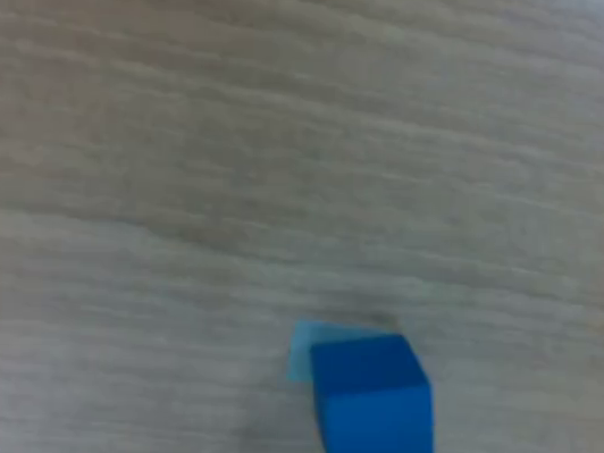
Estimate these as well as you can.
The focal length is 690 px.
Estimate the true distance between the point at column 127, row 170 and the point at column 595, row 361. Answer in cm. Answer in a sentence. Measured point to point, the point at column 127, row 170 and the point at column 595, row 361 are 13.7 centimetres apart.
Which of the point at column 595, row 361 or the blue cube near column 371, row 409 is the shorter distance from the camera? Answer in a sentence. Of the point at column 595, row 361 and the blue cube near column 371, row 409, the shallower in depth is the blue cube near column 371, row 409.
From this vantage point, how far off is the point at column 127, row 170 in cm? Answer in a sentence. The distance between the lens and the point at column 127, row 170 is 16.4 centimetres.
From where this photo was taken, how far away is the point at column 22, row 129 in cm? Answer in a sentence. The range from the camera to the point at column 22, row 129 is 15.8 centimetres.
